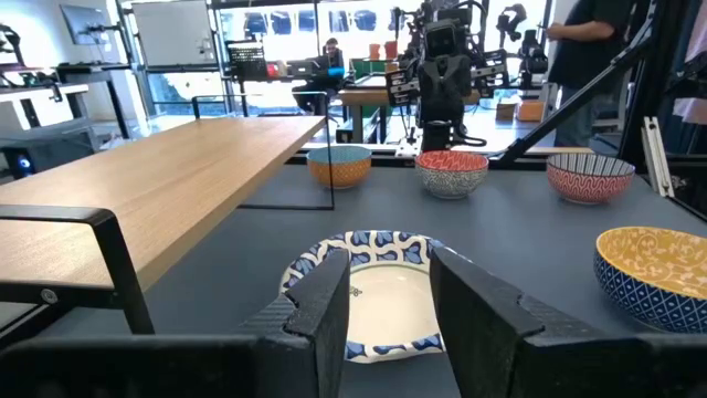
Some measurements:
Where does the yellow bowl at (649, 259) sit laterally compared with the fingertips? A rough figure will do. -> 29 cm right or so.
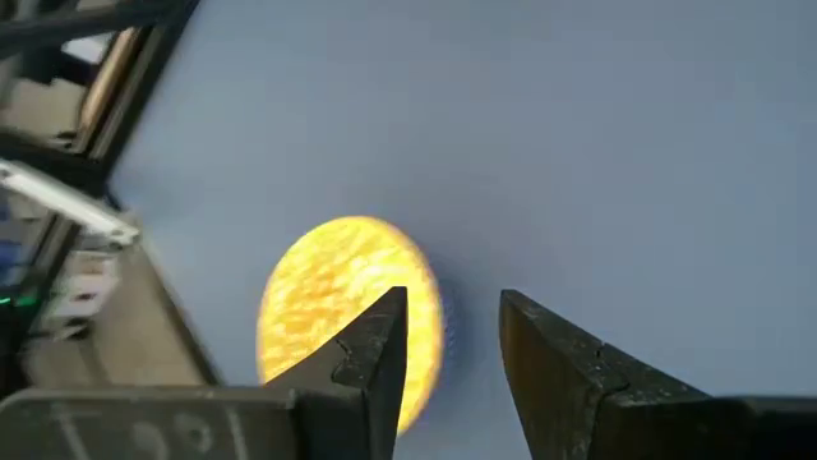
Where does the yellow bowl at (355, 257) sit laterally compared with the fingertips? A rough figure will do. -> 4 cm left or so.
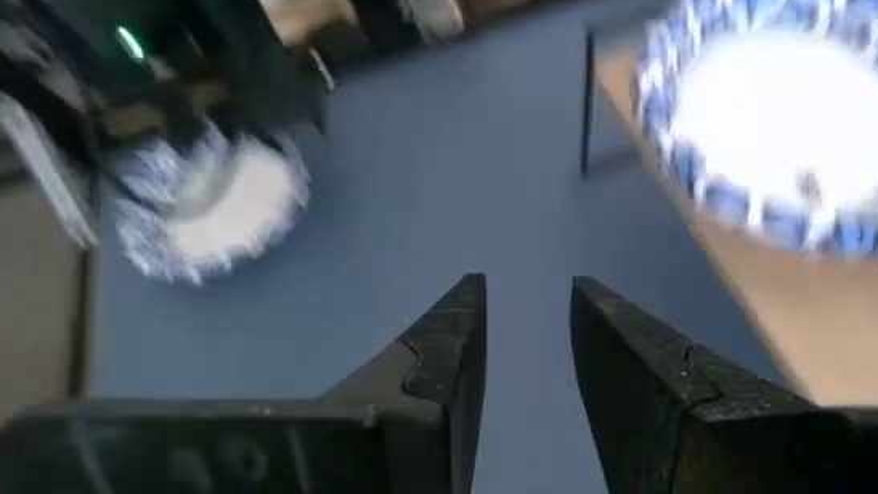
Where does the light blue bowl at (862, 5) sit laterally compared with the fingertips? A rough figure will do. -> 22 cm right or so.
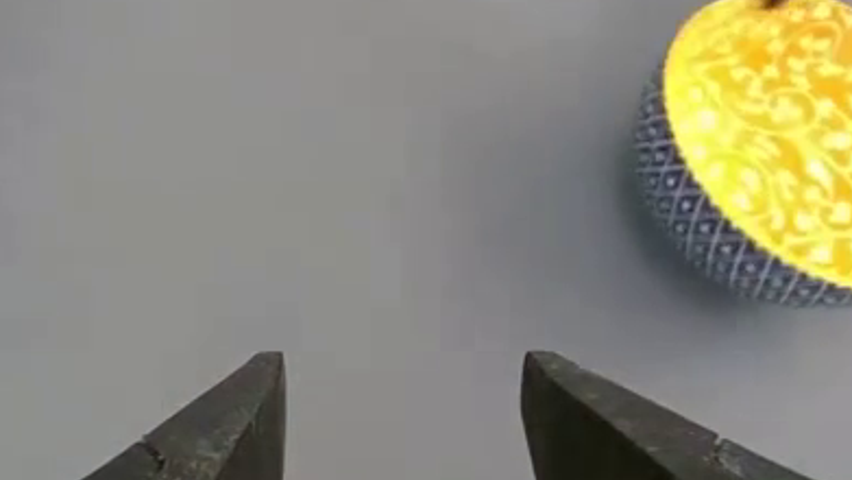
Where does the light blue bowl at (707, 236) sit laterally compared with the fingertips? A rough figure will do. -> 12 cm right or so.
